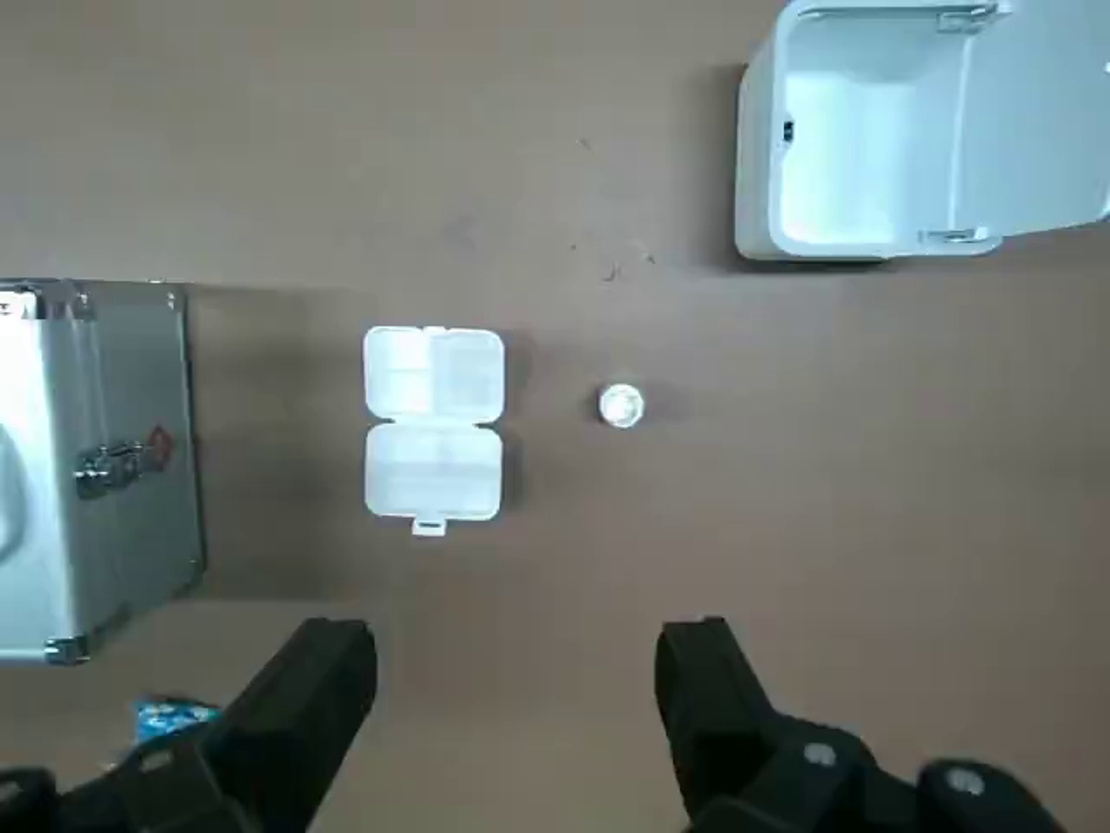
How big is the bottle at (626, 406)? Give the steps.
Real size ≈ 3.4 cm
Edges: (599, 406), (644, 406)
Size in pixels = 644 − 599 = 45 px
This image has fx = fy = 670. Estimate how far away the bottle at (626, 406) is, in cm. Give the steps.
Distance from the camera = focal length × real size ÷ size in pixels = 670 × 3.4 ÷ 45 = 50.6 cm
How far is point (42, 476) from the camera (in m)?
0.410
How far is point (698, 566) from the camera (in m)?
0.572
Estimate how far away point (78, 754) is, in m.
0.620
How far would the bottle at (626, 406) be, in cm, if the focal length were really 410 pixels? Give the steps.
Distance from the camera = focal length × real size ÷ size in pixels = 410 × 3.4 ÷ 45 = 31.0 cm
